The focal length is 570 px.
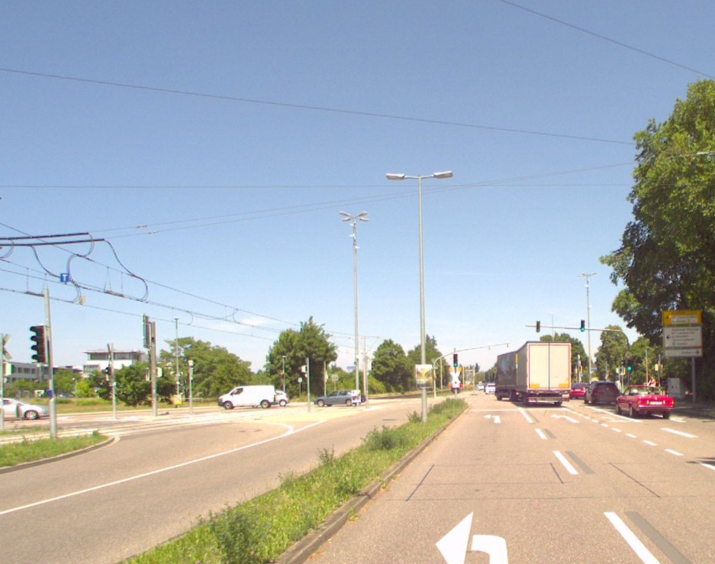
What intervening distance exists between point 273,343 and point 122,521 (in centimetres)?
7166

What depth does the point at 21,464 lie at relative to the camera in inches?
568

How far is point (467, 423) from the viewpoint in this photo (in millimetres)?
20583

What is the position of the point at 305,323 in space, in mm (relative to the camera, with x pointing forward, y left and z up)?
(76382, 5830, -5359)

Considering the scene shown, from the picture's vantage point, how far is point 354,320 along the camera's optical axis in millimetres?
44165

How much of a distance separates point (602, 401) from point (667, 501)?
29863 mm

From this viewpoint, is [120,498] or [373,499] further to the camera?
[120,498]

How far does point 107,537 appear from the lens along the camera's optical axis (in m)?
6.54

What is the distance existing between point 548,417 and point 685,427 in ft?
22.2

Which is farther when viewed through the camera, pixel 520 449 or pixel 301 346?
pixel 301 346

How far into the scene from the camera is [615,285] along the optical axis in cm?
2972

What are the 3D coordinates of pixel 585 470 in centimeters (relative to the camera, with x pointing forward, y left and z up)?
(879, -382, -308)

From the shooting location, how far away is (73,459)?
619 inches

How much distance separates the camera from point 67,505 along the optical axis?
29.1 ft

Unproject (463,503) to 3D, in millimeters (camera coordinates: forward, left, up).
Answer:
(6758, -1316, -2713)

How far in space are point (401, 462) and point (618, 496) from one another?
4541 mm

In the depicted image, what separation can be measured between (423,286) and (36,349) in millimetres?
11627

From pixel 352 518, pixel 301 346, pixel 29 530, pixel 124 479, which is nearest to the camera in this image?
pixel 352 518

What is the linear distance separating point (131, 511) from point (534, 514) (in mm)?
5278

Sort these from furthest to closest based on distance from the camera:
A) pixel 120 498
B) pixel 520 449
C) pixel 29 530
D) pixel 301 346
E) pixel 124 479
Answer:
pixel 301 346, pixel 520 449, pixel 124 479, pixel 120 498, pixel 29 530

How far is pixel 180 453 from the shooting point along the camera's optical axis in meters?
15.4

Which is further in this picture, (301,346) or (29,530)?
(301,346)

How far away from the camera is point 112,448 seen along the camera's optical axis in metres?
17.9
